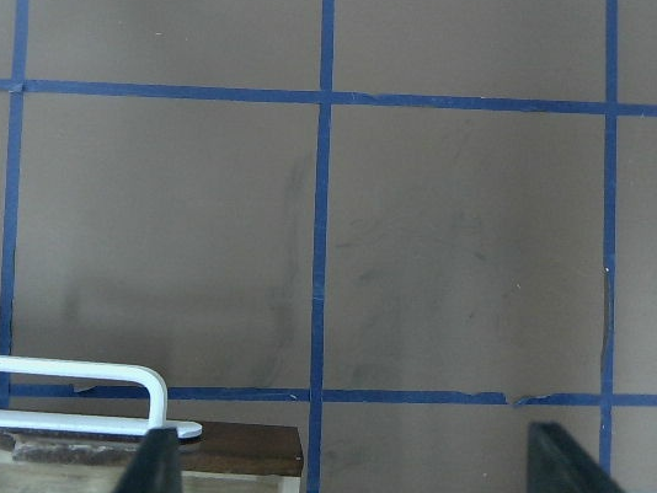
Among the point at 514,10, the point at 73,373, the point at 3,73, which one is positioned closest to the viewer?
the point at 73,373

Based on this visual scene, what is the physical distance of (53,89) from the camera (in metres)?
0.441

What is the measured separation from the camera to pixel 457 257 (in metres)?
0.470

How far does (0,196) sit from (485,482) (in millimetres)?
453

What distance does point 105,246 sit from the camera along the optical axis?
0.447 m

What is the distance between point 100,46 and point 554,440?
439 millimetres

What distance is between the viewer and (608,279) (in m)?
0.481

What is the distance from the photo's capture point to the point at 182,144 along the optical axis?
17.74 inches

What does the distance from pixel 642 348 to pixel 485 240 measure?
0.161 metres

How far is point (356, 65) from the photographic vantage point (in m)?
0.461

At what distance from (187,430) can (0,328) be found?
23.1cm

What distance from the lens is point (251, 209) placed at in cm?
45.6

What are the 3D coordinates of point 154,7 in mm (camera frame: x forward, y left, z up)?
(447, 140, 192)

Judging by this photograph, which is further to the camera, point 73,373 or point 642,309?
point 642,309

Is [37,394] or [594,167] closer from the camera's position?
[37,394]

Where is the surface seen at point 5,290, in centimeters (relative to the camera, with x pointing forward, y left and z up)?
(44.2, 25.5, -3.5)

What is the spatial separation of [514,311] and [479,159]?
12.9 centimetres

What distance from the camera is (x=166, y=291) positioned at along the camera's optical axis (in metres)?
0.452

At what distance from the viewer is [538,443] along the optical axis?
0.142 metres

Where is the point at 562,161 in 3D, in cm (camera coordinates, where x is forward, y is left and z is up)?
(47.6, -19.4, 7.1)

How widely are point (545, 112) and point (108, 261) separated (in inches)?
14.83

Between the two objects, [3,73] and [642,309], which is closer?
[3,73]

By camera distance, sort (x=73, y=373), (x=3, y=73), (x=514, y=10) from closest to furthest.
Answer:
(x=73, y=373), (x=3, y=73), (x=514, y=10)
